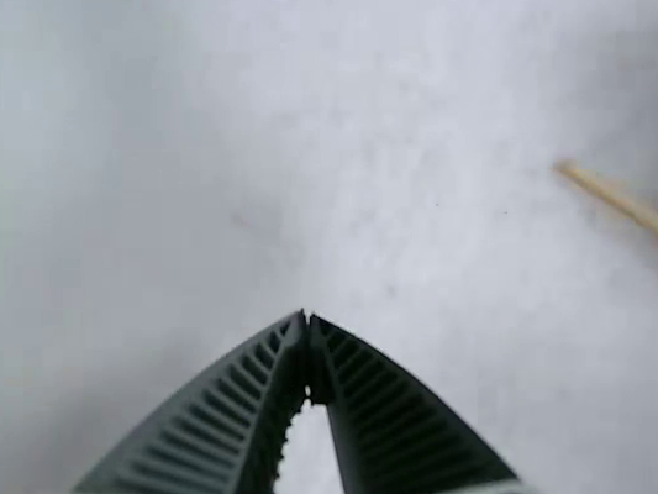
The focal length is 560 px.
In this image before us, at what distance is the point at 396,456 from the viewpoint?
0.312 feet

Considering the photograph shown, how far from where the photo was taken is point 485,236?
158 millimetres

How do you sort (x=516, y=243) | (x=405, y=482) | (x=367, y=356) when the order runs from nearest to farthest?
(x=405, y=482) → (x=367, y=356) → (x=516, y=243)

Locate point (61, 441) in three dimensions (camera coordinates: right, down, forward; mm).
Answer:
(-78, 57, 167)

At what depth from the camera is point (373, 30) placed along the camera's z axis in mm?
161

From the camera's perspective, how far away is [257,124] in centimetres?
16.3

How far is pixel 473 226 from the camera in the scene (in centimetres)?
15.8

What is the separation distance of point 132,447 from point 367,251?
0.085m

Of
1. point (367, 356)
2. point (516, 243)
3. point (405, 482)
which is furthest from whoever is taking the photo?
point (516, 243)

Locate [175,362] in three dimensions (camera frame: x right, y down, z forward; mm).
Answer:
(-44, 33, 164)

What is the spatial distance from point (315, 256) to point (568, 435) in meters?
0.085

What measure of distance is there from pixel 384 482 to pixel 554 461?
0.087m

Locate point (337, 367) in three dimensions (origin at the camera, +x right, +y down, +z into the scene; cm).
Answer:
(0.2, 2.4, 11.6)

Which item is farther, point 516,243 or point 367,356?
point 516,243

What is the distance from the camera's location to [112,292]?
0.166 m

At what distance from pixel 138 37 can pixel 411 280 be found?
0.108 m

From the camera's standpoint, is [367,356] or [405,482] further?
[367,356]

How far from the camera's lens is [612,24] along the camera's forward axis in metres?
0.156

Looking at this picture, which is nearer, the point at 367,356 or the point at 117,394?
the point at 367,356

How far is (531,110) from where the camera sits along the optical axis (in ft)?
0.517

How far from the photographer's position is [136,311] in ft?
0.542

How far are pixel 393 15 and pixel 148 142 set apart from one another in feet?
0.266

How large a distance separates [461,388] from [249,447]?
0.081 meters
